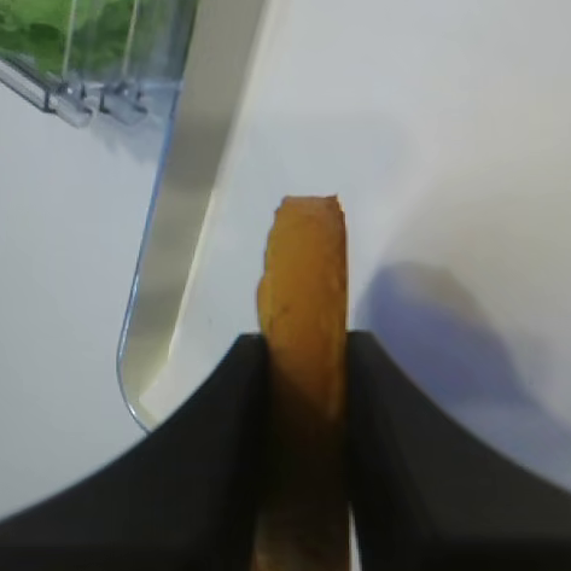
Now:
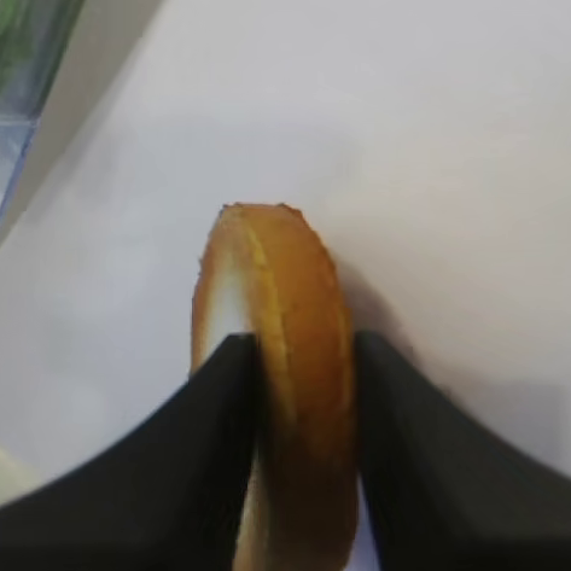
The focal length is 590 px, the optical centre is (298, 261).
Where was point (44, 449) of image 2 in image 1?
hidden
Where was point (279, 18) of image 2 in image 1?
out of view
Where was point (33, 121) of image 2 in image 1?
[177, 83]
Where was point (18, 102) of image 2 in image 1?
[164, 64]
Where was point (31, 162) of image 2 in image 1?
[179, 119]
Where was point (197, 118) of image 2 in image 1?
[320, 48]
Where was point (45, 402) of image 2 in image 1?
[215, 338]
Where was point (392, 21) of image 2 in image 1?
out of view
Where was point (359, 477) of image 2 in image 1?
on the gripper
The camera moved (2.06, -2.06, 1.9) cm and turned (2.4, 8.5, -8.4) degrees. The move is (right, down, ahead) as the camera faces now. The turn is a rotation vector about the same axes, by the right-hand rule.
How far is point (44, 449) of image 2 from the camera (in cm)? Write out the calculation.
In image 1: hidden, so can't triangulate
Depth ~ 25.6 cm
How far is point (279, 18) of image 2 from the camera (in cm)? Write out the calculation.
In image 1: out of view, so can't triangulate
Depth ~ 18.1 cm
